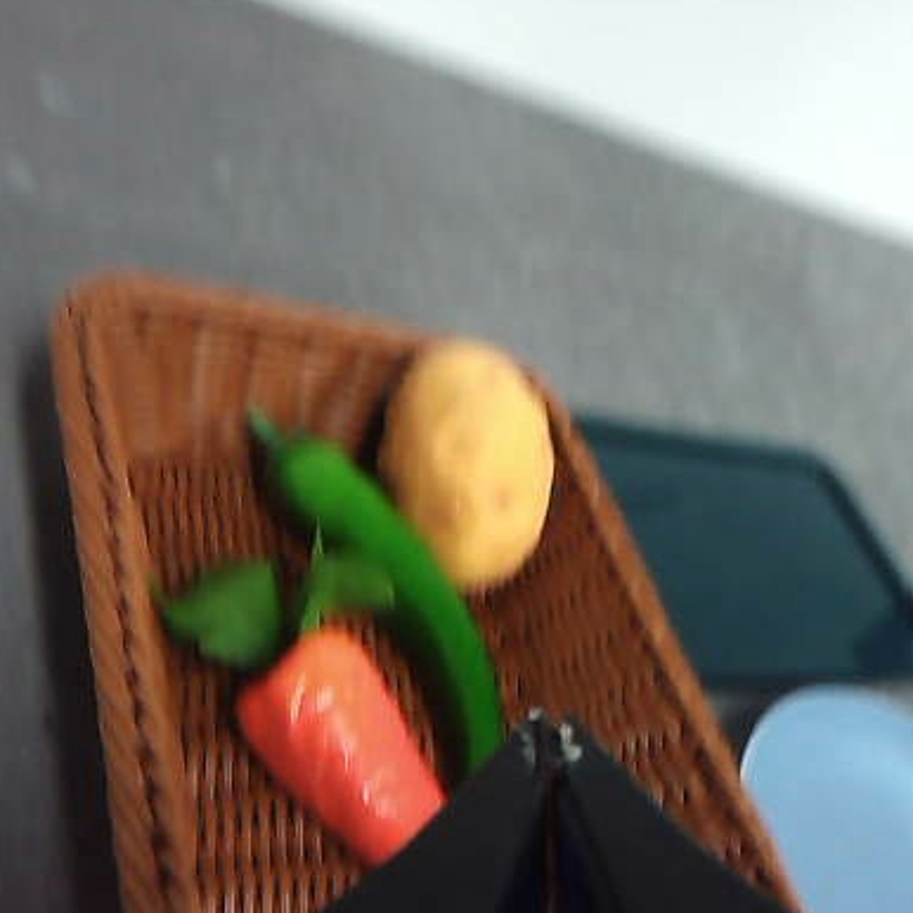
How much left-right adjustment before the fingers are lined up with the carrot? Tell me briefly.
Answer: Maybe 6.1 centimeters left.
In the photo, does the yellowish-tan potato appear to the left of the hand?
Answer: yes
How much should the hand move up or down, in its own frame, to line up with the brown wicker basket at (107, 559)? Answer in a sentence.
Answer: You'd move 3.4 centimeters down.
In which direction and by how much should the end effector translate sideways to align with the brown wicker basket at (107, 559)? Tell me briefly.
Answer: Roughly 11.7 centimeters left.
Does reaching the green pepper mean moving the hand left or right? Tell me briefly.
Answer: Left, as far as I can tell.
